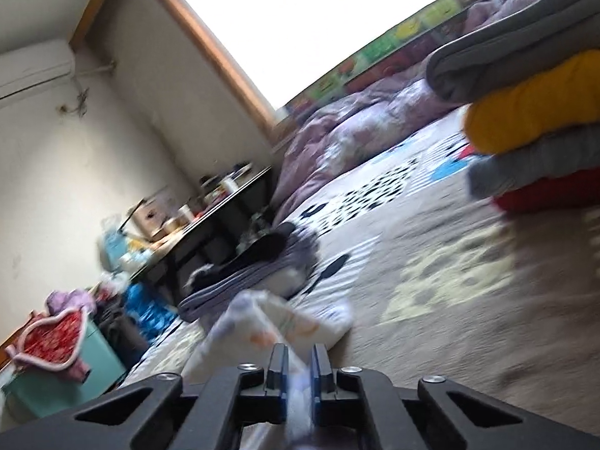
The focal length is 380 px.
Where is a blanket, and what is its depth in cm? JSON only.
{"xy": [508, 174], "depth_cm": 32.6}
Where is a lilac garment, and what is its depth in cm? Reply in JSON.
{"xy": [298, 252], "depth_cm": 62.6}
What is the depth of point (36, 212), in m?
1.690
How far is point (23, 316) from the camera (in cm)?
149.8
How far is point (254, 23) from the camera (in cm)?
176.0
